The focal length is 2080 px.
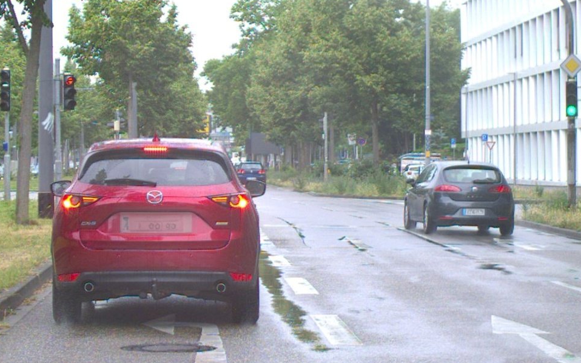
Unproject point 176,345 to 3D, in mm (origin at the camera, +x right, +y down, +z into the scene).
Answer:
(-904, 1288, 16408)

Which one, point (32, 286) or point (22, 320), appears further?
point (32, 286)

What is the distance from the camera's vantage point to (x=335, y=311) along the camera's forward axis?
19.9m

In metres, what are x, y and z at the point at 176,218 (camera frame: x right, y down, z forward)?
(-0.96, 0.31, 17.48)

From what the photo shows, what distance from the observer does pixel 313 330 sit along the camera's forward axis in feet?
57.4

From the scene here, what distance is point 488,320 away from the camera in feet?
63.0

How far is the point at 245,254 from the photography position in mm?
17389

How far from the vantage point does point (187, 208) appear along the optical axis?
17.4 meters

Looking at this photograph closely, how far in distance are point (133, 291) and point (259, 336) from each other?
117cm

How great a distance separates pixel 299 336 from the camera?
17159 millimetres

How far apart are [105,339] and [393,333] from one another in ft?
8.41

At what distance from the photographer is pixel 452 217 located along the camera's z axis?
132ft

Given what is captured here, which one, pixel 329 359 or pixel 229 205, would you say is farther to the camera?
pixel 229 205

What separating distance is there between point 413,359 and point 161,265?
110 inches

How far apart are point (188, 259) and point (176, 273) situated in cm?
16

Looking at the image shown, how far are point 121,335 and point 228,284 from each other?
998mm

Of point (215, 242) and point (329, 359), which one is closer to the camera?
point (329, 359)

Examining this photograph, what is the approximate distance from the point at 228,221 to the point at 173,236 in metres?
0.48

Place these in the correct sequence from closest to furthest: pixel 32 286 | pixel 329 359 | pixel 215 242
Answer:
pixel 329 359
pixel 215 242
pixel 32 286

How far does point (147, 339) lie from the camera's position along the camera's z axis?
16.8 metres

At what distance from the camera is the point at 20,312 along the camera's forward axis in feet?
60.4

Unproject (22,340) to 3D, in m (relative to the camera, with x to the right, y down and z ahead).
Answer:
(-2.16, 1.28, 16.69)

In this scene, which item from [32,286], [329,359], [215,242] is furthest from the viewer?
[32,286]
